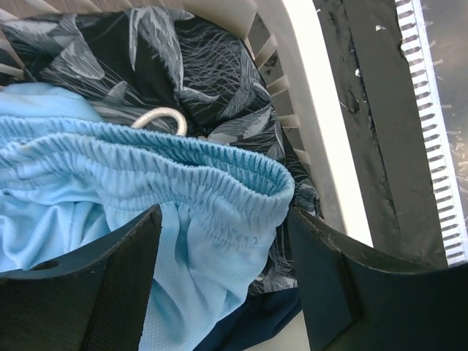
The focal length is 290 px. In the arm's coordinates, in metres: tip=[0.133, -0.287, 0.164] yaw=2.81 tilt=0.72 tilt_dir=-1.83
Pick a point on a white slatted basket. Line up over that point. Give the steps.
White slatted basket: pixel (289, 20)
Where the gripper would land: (228, 211)
Gap right in the image ~ 0.028 m
Gap up in the image ~ 0.089 m
Image right, in the arm's axes = (cos(yaw), sin(yaw)) = (cos(2.81), sin(2.81)) = (-0.946, 0.326)
Image up, in the arm's axes = (-sin(yaw), cos(yaw)) = (-0.326, -0.946)
Move = gap right * image right + gap up * image up = 0.028 * (-0.946, 0.326) + 0.089 * (-0.326, -0.946) = (-0.056, -0.075) m
New position = tip + move = (0.133, -0.287) + (-0.056, -0.075) = (0.077, -0.362) m
Distance to move = sqrt((-0.056)**2 + (-0.075)**2) = 0.094 m
Lined up before moving (within 0.02 m)? 0.094 >= 0.02, so no
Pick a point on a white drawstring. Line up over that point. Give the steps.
White drawstring: pixel (158, 112)
Where the gripper would land: (228, 211)
Gap right in the image ~ -0.049 m
Gap up in the image ~ 0.053 m
Image right, in the arm's axes = (cos(yaw), sin(yaw)) = (cos(2.81), sin(2.81)) = (-0.946, 0.326)
Image up, in the arm's axes = (-sin(yaw), cos(yaw)) = (-0.326, -0.946)
Move = gap right * image right + gap up * image up = -0.049 * (-0.946, 0.326) + 0.053 * (-0.326, -0.946) = (0.029, -0.066) m
New position = tip + move = (0.133, -0.287) + (0.029, -0.066) = (0.162, -0.353) m
Distance to move = sqrt(0.029**2 + (-0.066)**2) = 0.072 m
Lined up before moving (within 0.02 m)? 0.072 >= 0.02, so no
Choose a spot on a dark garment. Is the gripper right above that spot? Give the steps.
Dark garment: pixel (265, 314)
Where the gripper would land: (228, 211)
Gap right in the image ~ 0.028 m
Gap up in the image ~ -0.124 m
Image right, in the arm's axes = (cos(yaw), sin(yaw)) = (cos(2.81), sin(2.81)) = (-0.946, 0.326)
Image up, in the arm's axes = (-sin(yaw), cos(yaw)) = (-0.326, -0.946)
Move = gap right * image right + gap up * image up = 0.028 * (-0.946, 0.326) + (-0.124) * (-0.326, -0.946) = (0.014, 0.126) m
New position = tip + move = (0.133, -0.287) + (0.014, 0.126) = (0.147, -0.161) m
Distance to move = sqrt(0.014**2 + 0.126**2) = 0.127 m
Lined up (within 0.02 m)? 0.127 >= 0.02, so no
